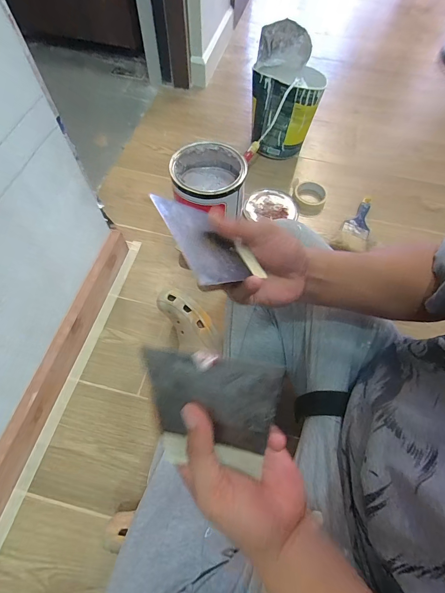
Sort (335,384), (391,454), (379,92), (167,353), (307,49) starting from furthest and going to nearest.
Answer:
(379,92)
(307,49)
(335,384)
(391,454)
(167,353)

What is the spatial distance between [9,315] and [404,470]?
549 mm

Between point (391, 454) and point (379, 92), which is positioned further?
point (379, 92)

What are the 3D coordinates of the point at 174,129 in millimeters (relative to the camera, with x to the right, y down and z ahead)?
(-161, -556, 1013)

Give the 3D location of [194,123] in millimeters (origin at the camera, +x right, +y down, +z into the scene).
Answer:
(-96, -583, 1029)

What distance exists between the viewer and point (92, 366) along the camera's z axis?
63.8cm

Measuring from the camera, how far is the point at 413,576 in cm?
23.9

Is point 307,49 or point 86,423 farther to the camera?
point 307,49

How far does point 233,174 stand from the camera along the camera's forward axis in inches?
28.76

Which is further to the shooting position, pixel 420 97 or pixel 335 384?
pixel 420 97

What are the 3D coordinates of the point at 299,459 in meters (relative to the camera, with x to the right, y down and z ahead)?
(0.096, 0.204, 0.373)

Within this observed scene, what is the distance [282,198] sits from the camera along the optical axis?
862 mm

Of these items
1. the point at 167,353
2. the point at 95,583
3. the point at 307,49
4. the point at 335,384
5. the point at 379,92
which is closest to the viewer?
the point at 167,353

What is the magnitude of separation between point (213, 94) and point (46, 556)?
133.0 cm

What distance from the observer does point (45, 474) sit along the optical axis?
21.36 inches

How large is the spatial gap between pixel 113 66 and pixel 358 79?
96.2cm

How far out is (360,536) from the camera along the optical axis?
31.1cm

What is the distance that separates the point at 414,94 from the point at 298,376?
1291 millimetres

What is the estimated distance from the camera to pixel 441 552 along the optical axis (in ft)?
0.75

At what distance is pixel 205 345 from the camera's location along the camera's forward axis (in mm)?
569

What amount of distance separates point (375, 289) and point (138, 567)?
401 mm

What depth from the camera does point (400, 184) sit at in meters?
0.93

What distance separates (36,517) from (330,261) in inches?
24.82
